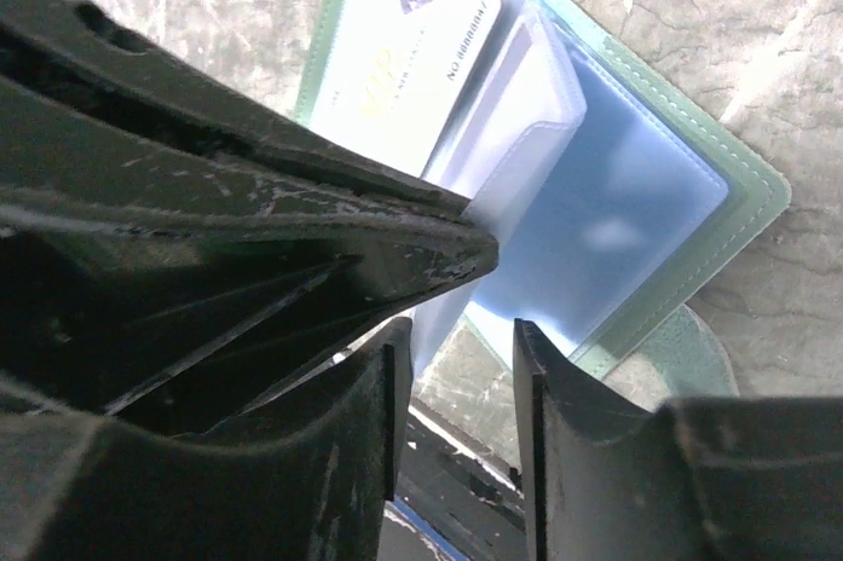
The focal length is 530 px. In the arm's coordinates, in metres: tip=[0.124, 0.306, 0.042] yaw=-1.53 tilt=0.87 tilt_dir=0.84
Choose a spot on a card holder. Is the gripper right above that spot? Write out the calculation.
Card holder: pixel (486, 144)
Spot straight below the gripper: (533, 301)
Error right in the image ≈ -0.008 m
Error up in the image ≈ 0.051 m
Image right, in the arm's axes = (cos(yaw), sin(yaw)) = (cos(-1.53), sin(-1.53)) = (0.041, -0.999)
Image up, in the arm's axes = (-sin(yaw), cos(yaw)) = (0.999, 0.041)
Move = error right · image right + error up · image up = -0.008 · (0.041, -0.999) + 0.051 · (0.999, 0.041) = (0.051, 0.010) m
Target = tip + move = (0.124, 0.306) + (0.051, 0.010) = (0.175, 0.316) m
Distance to move = √(0.051² + 0.010²) = 0.052 m
Lined up (within 0.02 m)? 0.052 ≥ 0.02, so no
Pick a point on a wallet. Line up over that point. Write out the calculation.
Wallet: pixel (622, 195)
Spot straight below the gripper: (533, 301)
Error right in the image ≈ 0.032 m
Error up in the image ≈ 0.039 m
Image right, in the arm's axes = (cos(yaw), sin(yaw)) = (cos(-1.53), sin(-1.53)) = (0.041, -0.999)
Image up, in the arm's axes = (-sin(yaw), cos(yaw)) = (0.999, 0.041)
Move = error right · image right + error up · image up = 0.032 · (0.041, -0.999) + 0.039 · (0.999, 0.041) = (0.040, -0.030) m
Target = tip + move = (0.124, 0.306) + (0.040, -0.030) = (0.164, 0.276) m
Distance to move = √(0.040² + (-0.030)²) = 0.050 m
Lined up before the move (within 0.02 m)? 0.050 ≥ 0.02, so no
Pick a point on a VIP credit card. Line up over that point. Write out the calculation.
VIP credit card: pixel (404, 50)
Spot straight below the gripper: (533, 301)
Error right in the image ≈ -0.052 m
Error up in the image ≈ 0.080 m
Image right, in the arm's axes = (cos(yaw), sin(yaw)) = (cos(-1.53), sin(-1.53)) = (0.041, -0.999)
Image up, in the arm's axes = (-sin(yaw), cos(yaw)) = (0.999, 0.041)
Move = error right · image right + error up · image up = -0.052 · (0.041, -0.999) + 0.080 · (0.999, 0.041) = (0.078, 0.055) m
Target = tip + move = (0.124, 0.306) + (0.078, 0.055) = (0.202, 0.361) m
Distance to move = √(0.078² + 0.055²) = 0.095 m
Lined up before the move (within 0.02 m)? 0.095 ≥ 0.02, so no
